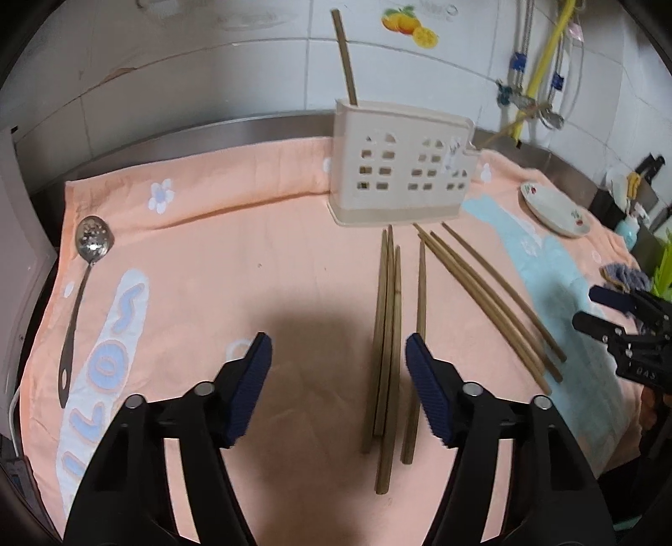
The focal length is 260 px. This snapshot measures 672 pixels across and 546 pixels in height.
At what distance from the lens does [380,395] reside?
6.61 inches

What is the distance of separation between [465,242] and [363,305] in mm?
171

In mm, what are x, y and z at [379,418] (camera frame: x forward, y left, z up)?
(155, -28, -101)

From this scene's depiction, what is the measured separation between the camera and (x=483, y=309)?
23.1cm

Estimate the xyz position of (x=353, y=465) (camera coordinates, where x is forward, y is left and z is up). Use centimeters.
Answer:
(13.2, -0.9, -12.4)

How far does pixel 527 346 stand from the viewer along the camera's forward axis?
0.654 ft

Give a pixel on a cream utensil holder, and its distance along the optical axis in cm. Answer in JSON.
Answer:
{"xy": [399, 168], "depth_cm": 26.3}

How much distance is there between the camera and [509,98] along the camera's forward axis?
331 millimetres

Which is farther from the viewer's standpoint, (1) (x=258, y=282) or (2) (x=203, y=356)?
(1) (x=258, y=282)

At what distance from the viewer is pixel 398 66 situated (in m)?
0.284

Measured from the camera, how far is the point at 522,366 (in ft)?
0.601

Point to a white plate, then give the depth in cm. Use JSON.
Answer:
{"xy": [555, 208], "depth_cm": 41.4}

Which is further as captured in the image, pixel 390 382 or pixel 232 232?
pixel 232 232

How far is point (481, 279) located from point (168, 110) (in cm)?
43.9

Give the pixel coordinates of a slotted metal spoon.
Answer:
(84, 277)

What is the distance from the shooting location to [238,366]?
0.277 ft

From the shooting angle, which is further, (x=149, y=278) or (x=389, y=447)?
(x=149, y=278)

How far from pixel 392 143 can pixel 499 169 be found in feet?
1.130

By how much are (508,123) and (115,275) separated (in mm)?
728

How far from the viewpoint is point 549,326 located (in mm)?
216
